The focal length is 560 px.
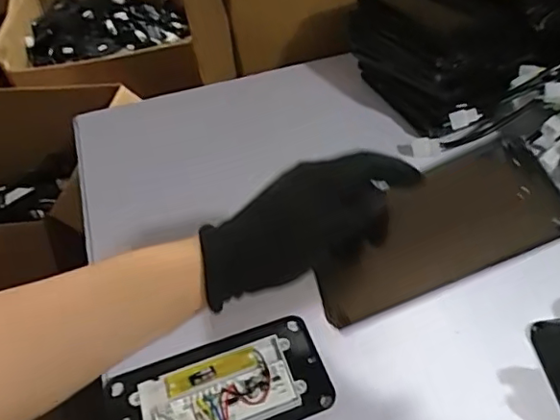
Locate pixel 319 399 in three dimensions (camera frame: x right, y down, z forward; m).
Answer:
(0.030, 0.138, 0.410)

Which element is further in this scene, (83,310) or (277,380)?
(277,380)

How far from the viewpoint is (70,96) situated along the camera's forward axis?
1368 mm

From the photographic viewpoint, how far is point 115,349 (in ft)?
1.23

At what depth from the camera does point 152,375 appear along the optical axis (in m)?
0.44

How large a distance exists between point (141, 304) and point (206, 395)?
3.87 inches

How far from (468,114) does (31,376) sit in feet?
1.52

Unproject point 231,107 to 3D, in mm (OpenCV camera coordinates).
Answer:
(-62, -137, 757)

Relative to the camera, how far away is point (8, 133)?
144.5 cm

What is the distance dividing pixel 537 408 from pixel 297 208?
22.4cm

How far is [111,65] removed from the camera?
1.40 meters

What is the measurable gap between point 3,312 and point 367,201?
0.24 meters

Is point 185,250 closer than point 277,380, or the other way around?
point 185,250

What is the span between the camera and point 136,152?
786mm

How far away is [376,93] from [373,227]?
42.3 cm

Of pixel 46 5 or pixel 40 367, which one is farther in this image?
pixel 46 5

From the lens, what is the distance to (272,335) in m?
0.45

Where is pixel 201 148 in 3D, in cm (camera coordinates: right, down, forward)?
(-10.3, -8.2, 76.3)

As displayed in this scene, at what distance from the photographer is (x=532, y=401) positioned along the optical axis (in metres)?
0.39

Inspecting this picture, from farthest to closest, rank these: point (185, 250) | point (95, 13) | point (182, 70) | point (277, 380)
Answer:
point (95, 13), point (182, 70), point (277, 380), point (185, 250)

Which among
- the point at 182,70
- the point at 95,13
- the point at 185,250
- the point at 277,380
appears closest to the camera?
the point at 185,250

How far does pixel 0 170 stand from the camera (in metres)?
1.52

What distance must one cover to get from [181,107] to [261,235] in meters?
0.42
